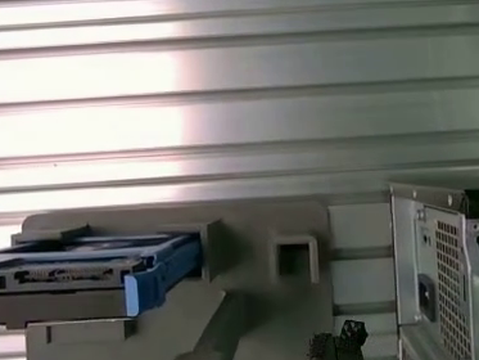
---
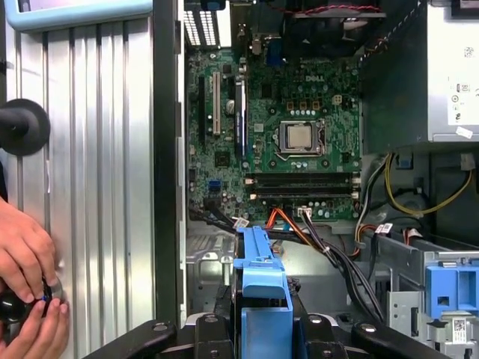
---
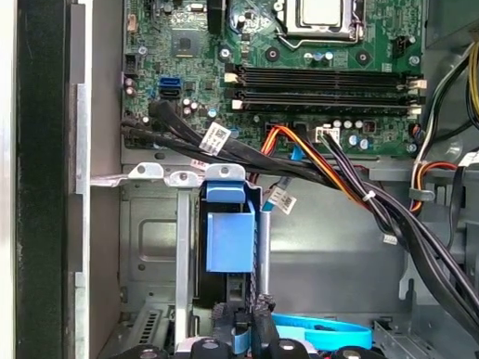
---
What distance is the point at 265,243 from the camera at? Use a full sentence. Along the camera's viewing axis, the point at 265,243 is 175 millimetres out.
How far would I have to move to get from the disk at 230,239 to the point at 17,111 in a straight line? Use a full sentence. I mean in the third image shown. In the real scene, the disk at 230,239 and the point at 17,111 are separated by 99 millimetres, point to point.
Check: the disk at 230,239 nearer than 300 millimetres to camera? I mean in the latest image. yes
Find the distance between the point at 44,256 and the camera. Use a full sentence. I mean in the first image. The depth of the point at 44,256 is 264 millimetres.
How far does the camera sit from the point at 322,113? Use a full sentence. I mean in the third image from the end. In camera coordinates, the point at 322,113 has a depth of 363 millimetres.
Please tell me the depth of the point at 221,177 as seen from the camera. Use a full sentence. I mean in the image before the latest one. The image puts the point at 221,177 at a depth of 417 millimetres.
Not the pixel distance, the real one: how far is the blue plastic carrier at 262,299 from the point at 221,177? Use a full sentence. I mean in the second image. The Euclidean distance from the blue plastic carrier at 262,299 to the point at 221,177 measures 299 millimetres.
